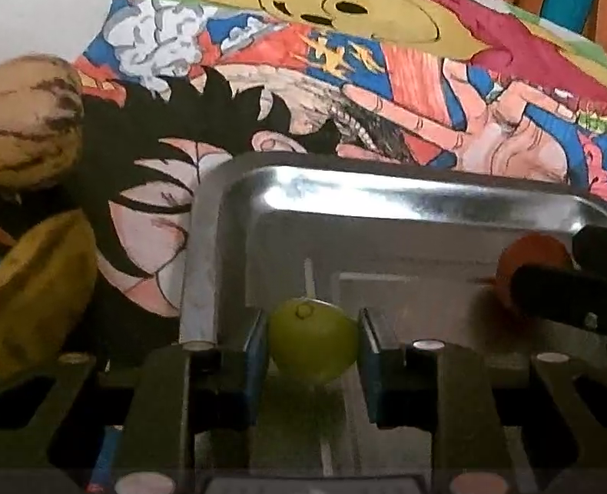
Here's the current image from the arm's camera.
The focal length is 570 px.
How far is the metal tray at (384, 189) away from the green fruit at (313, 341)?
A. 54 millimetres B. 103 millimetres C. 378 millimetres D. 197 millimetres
B
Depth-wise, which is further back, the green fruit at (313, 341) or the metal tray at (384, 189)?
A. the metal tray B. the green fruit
A
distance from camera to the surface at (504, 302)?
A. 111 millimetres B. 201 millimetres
B
